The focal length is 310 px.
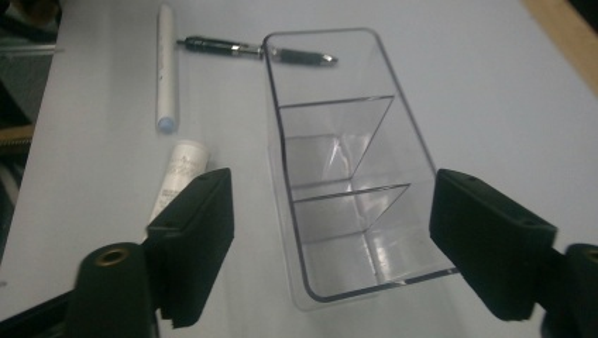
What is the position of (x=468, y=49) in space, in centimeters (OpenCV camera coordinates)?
(17.5, -12.3, 31.1)

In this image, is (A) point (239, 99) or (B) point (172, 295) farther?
(A) point (239, 99)

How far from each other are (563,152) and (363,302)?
0.732 feet

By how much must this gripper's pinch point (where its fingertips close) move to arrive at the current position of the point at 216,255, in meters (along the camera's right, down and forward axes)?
(-0.031, 0.015, -0.029)

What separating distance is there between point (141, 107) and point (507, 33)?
0.37m

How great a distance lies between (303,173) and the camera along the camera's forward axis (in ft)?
0.76

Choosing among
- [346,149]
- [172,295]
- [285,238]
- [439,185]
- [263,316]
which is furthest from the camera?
[346,149]

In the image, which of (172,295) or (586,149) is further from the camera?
(586,149)

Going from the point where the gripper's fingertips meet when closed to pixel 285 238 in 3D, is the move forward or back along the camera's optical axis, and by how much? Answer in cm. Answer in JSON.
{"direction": "forward", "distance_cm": 9.7}

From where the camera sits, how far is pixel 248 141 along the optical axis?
24.1 cm

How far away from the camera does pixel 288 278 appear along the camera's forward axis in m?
0.20

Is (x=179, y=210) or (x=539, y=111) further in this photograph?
(x=539, y=111)

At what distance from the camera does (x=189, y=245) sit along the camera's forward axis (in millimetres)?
66

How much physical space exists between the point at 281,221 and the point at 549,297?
0.16 m

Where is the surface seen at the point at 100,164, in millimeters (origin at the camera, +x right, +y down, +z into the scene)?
(-143, -4, 221)

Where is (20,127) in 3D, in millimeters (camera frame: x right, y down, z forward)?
(-239, -37, 262)

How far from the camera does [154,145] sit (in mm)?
232

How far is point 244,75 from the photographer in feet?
0.89

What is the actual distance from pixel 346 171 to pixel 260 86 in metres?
0.11

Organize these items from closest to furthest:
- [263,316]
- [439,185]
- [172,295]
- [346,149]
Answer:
[172,295] → [439,185] → [263,316] → [346,149]

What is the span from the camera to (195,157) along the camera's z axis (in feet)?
0.67

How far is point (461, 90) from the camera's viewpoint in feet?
0.94

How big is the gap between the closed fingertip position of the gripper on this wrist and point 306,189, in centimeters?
11.5

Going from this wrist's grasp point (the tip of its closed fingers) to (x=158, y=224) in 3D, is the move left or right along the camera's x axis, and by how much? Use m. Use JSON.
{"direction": "left", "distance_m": 0.040}

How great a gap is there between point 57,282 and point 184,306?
170 mm

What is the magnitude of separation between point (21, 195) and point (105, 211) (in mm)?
57

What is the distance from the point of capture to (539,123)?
0.28 metres
